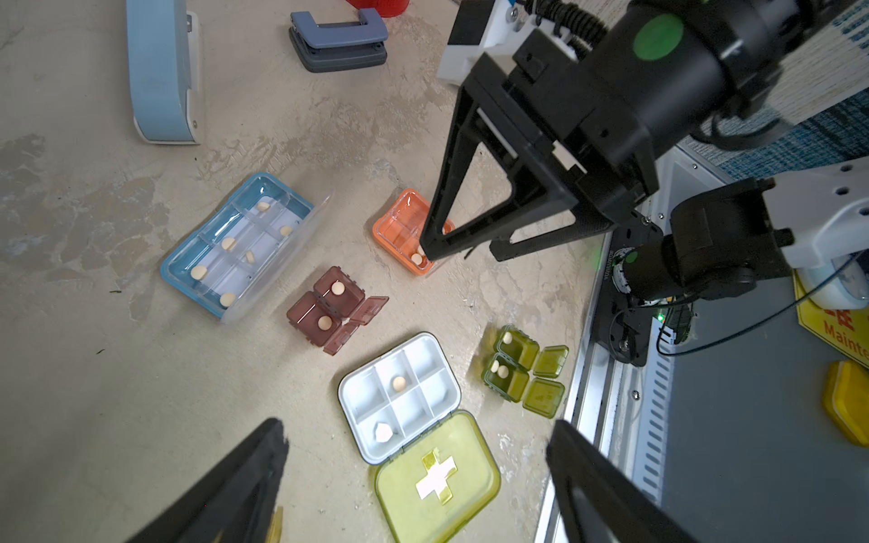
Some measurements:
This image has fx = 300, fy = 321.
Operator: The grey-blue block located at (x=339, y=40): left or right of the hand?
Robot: left
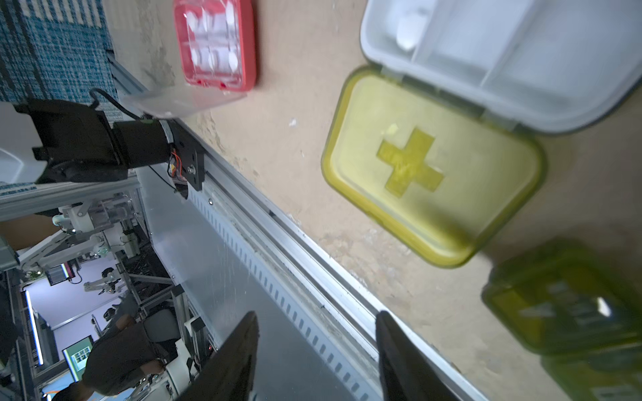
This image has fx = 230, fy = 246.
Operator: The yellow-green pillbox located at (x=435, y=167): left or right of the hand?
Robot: right
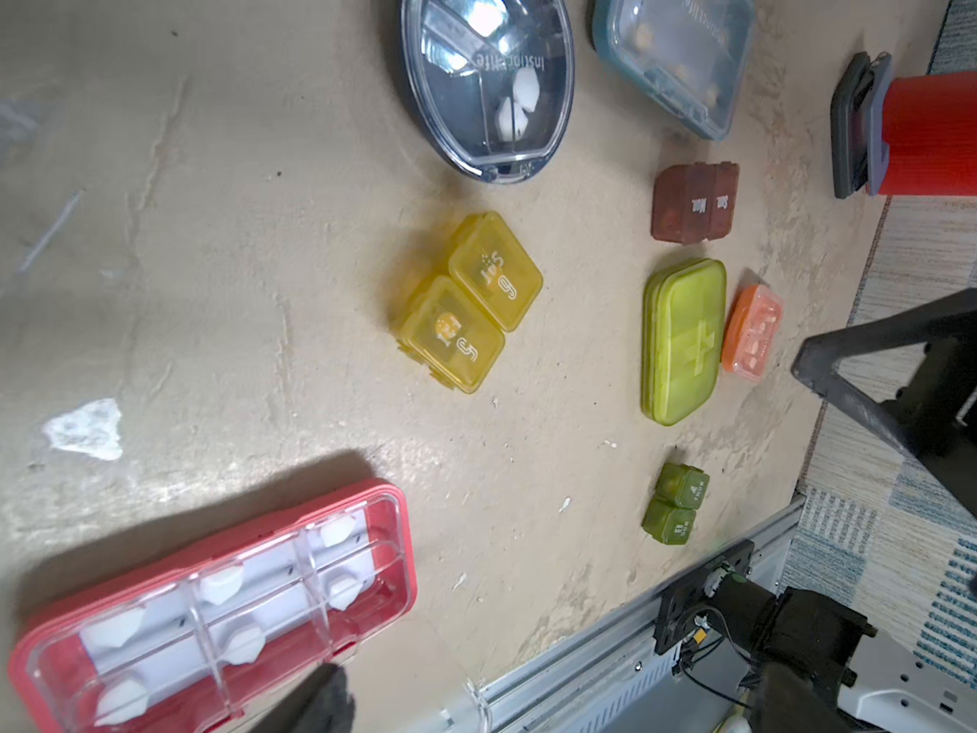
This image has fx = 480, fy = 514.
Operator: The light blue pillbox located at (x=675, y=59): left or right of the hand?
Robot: right
